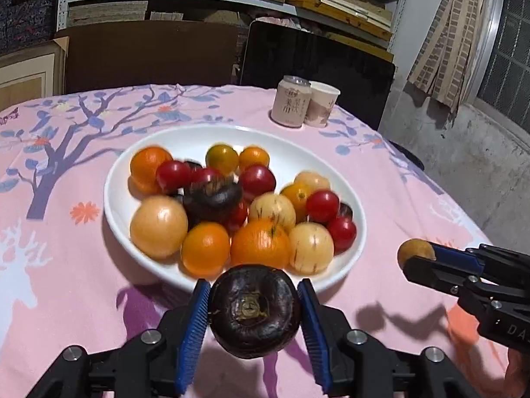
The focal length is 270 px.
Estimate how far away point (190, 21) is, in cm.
97.2
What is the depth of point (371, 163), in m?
0.429
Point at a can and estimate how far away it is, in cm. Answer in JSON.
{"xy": [294, 93], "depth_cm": 43.8}
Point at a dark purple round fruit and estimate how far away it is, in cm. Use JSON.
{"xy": [255, 311], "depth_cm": 10.5}
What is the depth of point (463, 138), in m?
1.097
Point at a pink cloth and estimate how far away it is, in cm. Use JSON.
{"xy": [57, 255], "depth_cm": 18.6}
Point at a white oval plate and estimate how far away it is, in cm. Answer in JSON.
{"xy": [187, 143], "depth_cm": 31.4}
